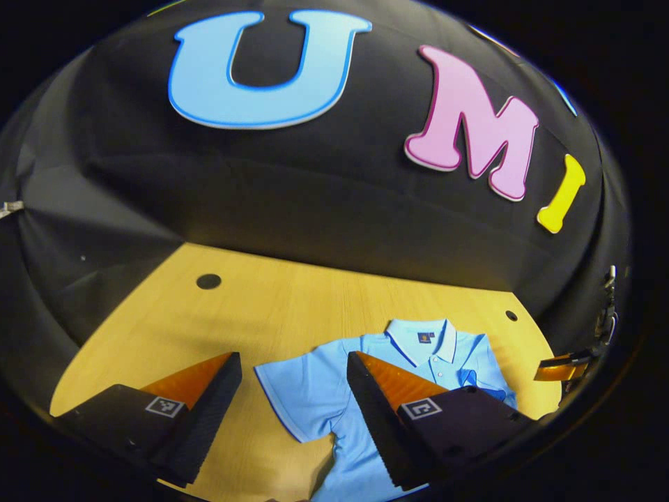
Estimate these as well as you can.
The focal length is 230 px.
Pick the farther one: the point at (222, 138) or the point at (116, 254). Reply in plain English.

The point at (116, 254) is more distant.

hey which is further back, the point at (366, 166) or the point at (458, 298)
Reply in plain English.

The point at (458, 298), it's more distant.

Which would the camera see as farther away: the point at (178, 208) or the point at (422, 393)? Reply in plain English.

The point at (178, 208) is more distant.

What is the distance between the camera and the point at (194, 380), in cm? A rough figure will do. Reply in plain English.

That's 8 cm.

